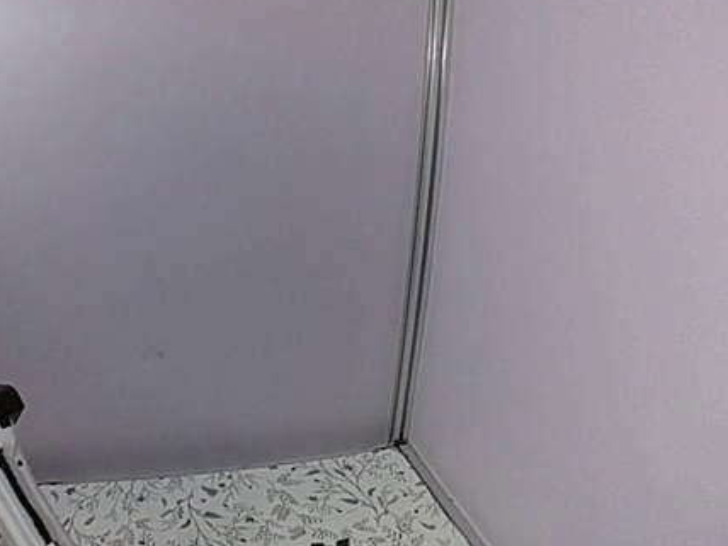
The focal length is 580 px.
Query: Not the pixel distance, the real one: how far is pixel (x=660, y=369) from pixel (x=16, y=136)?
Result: 0.866m
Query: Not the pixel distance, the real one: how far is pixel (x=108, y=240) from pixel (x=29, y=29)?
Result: 0.337m
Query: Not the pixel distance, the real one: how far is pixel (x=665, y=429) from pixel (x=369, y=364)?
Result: 0.604m
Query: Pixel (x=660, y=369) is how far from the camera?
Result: 0.529m
